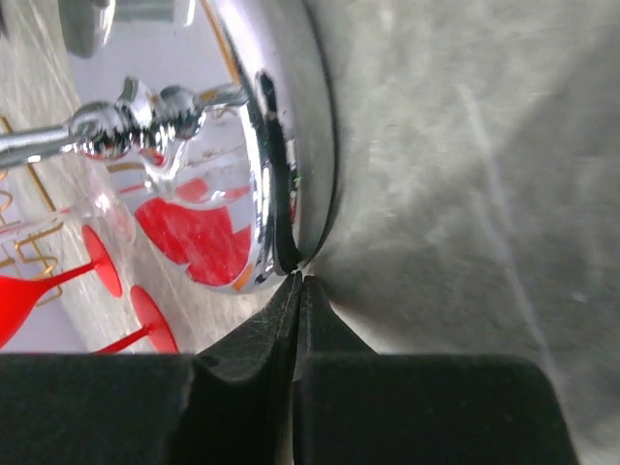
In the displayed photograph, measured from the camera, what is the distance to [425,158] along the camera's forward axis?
98mm

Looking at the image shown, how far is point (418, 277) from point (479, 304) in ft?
0.06

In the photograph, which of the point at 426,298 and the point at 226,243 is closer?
the point at 426,298

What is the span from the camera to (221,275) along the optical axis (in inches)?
6.10

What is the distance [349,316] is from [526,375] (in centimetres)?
11.4

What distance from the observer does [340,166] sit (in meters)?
0.12

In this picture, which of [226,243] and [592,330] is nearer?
[592,330]

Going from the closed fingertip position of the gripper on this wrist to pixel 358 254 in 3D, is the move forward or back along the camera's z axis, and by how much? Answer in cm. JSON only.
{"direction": "back", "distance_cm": 2.1}

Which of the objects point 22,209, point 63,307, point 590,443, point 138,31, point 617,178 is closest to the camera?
point 617,178

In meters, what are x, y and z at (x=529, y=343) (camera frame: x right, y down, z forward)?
(0.051, 0.026, 0.097)

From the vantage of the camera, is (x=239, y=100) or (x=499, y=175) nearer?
(x=499, y=175)

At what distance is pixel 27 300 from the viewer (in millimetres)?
356

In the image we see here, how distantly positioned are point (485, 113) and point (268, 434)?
7.1 centimetres

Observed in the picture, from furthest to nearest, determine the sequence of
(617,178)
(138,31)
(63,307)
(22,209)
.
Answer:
(63,307)
(22,209)
(138,31)
(617,178)

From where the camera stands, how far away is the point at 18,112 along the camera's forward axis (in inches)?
16.36

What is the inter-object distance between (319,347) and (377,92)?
6.1cm

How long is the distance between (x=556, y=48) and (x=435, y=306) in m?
0.07

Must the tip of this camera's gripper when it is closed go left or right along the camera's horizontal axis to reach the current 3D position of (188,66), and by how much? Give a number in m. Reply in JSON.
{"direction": "left", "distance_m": 0.033}

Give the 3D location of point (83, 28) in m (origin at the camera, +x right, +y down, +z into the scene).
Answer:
(-0.084, -0.075, 0.156)

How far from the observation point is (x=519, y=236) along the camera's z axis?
0.09 meters

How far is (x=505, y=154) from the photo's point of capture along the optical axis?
8.4 cm

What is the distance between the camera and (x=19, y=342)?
0.83 meters

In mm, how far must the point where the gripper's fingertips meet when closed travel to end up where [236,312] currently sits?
77

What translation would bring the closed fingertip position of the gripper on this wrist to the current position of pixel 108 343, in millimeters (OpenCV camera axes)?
(-279, 137, 441)

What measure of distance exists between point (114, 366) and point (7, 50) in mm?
425

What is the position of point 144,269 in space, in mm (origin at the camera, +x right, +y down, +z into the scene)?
(-120, 27, 309)

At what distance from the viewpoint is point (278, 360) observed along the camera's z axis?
0.07 m
